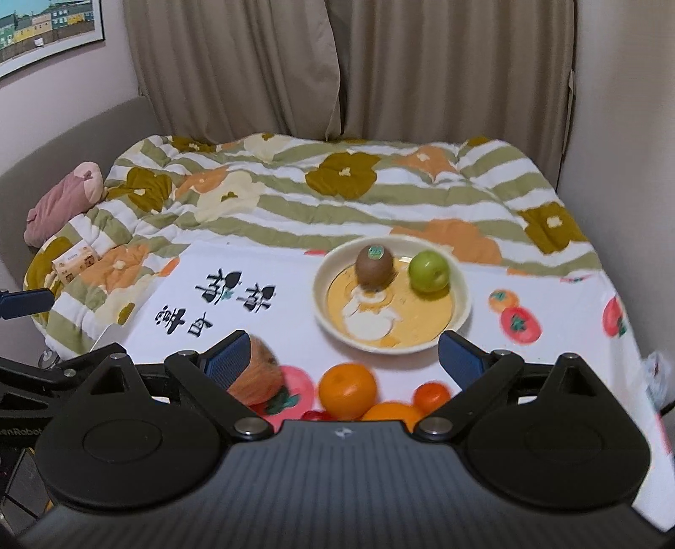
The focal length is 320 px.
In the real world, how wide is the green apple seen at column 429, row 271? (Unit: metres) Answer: 0.052
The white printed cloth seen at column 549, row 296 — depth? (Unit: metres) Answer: 0.376
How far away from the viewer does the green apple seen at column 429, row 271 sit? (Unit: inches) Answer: 14.6
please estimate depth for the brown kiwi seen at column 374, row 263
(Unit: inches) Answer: 15.6
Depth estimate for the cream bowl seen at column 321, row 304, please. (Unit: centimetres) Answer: 37.4
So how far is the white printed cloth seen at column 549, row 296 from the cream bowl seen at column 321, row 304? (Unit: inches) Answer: 12.6
